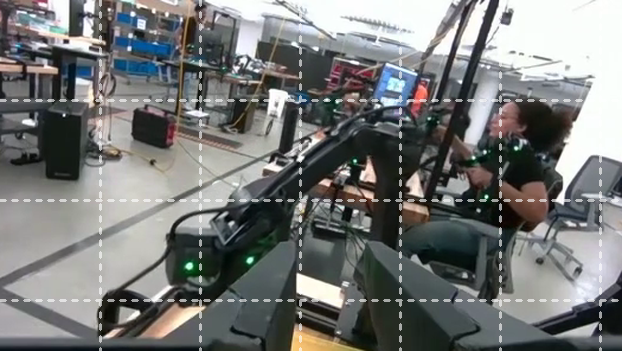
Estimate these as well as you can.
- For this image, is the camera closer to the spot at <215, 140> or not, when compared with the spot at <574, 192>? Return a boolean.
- false
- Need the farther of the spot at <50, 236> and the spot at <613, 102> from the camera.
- the spot at <613, 102>
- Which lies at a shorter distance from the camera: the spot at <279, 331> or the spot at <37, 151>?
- the spot at <279, 331>
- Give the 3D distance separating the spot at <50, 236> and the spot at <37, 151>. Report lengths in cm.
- 158 centimeters
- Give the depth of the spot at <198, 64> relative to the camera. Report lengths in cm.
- 526 centimeters
